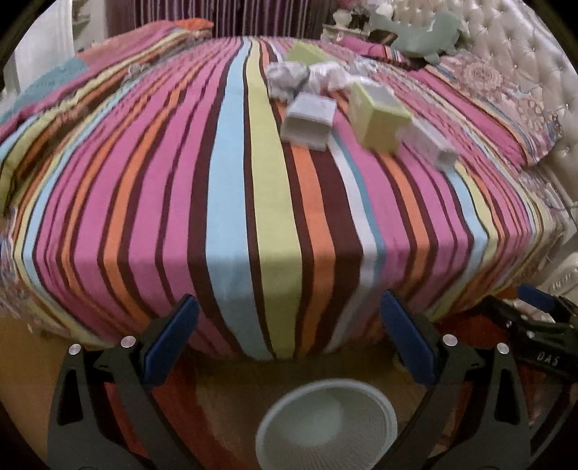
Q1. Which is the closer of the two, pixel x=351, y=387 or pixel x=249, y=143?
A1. pixel x=249, y=143

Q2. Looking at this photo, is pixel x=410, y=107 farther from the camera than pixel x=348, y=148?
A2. yep

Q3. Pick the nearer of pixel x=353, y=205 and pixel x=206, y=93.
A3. pixel x=353, y=205

